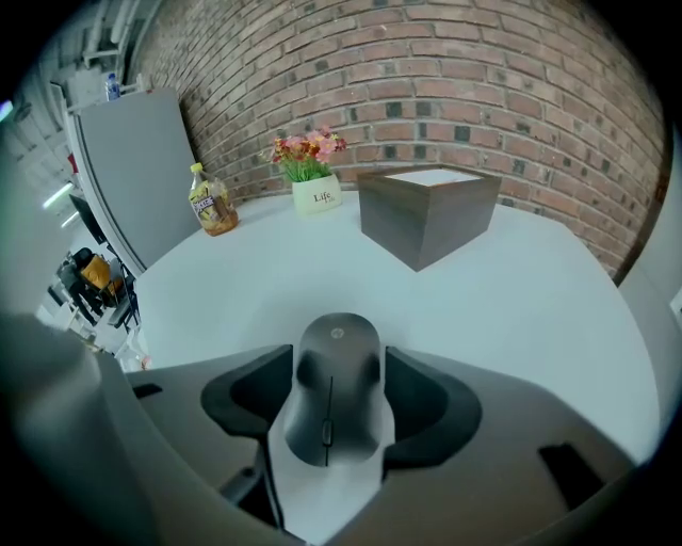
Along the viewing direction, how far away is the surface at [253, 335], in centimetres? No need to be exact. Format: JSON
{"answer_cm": 15}
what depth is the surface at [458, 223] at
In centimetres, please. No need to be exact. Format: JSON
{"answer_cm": 17}
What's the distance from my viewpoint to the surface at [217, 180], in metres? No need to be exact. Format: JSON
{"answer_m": 0.34}
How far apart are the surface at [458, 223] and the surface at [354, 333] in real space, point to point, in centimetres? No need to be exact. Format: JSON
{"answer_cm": 18}
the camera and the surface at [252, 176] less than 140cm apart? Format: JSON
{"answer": true}
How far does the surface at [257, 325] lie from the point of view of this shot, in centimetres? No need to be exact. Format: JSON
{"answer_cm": 16}
